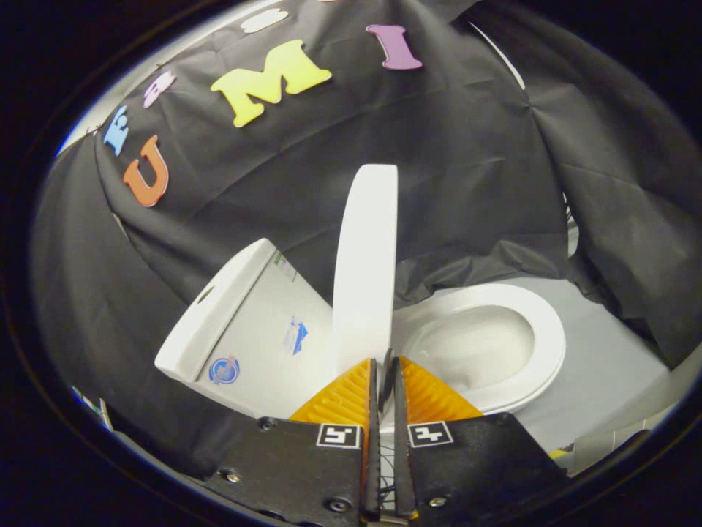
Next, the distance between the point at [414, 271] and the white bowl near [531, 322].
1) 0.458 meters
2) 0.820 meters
2)
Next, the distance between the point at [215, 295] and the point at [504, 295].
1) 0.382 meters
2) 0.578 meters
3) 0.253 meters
2)
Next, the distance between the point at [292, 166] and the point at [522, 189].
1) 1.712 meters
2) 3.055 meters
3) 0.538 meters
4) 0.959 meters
4)
